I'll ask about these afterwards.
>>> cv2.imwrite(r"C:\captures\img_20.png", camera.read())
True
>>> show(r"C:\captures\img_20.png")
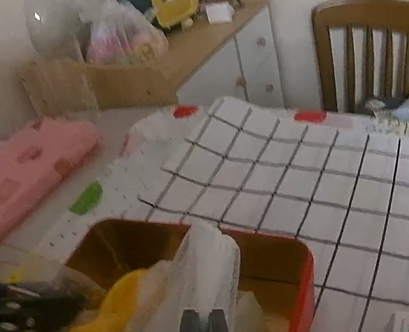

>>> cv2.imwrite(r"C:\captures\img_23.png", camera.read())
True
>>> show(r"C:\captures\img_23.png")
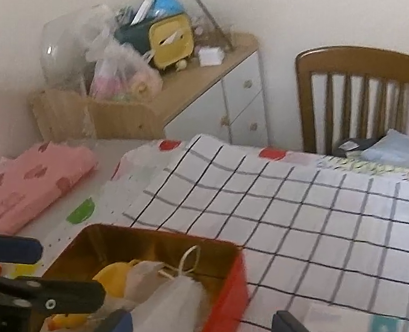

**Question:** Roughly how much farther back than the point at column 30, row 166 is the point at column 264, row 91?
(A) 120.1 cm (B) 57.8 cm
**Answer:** (B) 57.8 cm

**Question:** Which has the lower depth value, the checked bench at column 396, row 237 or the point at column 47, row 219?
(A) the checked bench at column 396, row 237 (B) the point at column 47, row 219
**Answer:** (A) the checked bench at column 396, row 237

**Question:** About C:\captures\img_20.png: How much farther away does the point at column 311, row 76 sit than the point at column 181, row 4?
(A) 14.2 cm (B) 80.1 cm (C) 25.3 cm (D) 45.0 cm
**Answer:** (C) 25.3 cm

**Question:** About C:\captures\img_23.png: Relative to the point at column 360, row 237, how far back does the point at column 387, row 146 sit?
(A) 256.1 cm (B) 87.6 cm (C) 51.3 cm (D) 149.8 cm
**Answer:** (C) 51.3 cm

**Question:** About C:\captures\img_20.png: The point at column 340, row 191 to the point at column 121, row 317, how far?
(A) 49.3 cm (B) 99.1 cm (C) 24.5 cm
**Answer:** (C) 24.5 cm

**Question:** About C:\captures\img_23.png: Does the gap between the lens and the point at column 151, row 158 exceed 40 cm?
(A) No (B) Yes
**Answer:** (B) Yes

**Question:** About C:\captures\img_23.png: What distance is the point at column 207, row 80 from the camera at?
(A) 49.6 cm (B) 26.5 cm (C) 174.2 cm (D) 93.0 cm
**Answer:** (D) 93.0 cm

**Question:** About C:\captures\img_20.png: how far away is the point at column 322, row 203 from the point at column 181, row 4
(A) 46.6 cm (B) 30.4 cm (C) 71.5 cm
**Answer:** (C) 71.5 cm

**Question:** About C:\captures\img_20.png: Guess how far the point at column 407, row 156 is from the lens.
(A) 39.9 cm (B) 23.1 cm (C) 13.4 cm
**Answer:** (A) 39.9 cm

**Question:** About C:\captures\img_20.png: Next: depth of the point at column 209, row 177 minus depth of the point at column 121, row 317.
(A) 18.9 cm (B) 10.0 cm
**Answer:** (A) 18.9 cm

